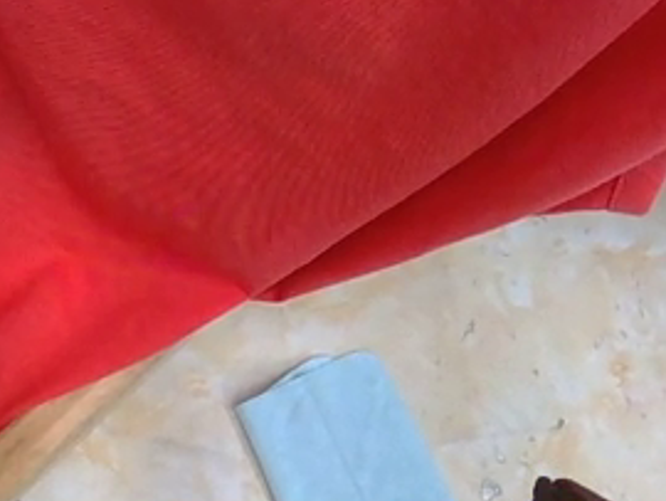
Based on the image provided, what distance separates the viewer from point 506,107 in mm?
219

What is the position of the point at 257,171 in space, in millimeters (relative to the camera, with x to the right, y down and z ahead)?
(-20, -20, 255)

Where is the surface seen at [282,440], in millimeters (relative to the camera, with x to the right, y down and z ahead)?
(-19, 71, 354)

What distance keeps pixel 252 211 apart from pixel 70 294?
0.220ft

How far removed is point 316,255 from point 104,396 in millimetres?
79

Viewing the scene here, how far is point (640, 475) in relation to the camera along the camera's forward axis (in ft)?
1.32

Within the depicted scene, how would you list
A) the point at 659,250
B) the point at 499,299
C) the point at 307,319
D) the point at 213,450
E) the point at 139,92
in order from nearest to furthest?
the point at 139,92 < the point at 213,450 < the point at 307,319 < the point at 499,299 < the point at 659,250

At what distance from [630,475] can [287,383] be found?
15.2cm

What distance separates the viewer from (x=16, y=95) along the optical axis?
0.824ft

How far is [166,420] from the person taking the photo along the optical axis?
34.2cm

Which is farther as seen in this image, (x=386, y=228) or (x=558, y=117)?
(x=386, y=228)

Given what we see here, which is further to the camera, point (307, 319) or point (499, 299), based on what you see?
point (499, 299)

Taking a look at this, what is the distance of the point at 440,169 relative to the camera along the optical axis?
9.40 inches

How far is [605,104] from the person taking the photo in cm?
21.0

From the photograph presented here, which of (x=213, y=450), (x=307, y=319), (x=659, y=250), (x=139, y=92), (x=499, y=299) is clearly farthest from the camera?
(x=659, y=250)

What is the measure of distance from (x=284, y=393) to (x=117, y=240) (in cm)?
10.1

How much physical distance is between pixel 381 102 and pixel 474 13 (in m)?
0.03

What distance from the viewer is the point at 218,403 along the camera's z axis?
0.35m

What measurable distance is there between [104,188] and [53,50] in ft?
0.17

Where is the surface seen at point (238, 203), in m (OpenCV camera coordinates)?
(-0.026, -0.012, 0.266)

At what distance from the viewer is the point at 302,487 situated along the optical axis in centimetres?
35.0

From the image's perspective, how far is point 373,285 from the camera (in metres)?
0.39

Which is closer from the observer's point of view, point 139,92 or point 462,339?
point 139,92
